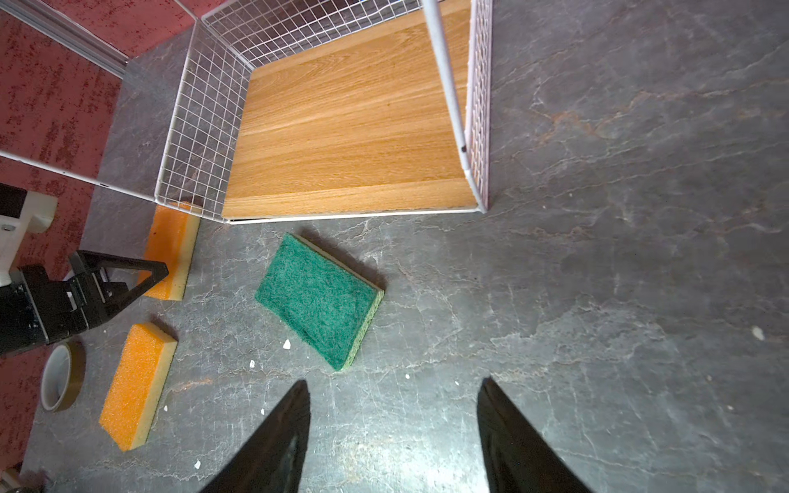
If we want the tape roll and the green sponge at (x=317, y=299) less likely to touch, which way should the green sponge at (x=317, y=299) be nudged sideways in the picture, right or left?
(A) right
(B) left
A
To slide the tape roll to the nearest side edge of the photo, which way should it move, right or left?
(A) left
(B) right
A
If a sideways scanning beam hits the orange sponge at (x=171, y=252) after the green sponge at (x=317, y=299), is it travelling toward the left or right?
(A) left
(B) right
A
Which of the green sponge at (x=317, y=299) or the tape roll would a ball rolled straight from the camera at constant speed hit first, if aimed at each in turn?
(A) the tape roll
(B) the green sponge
B
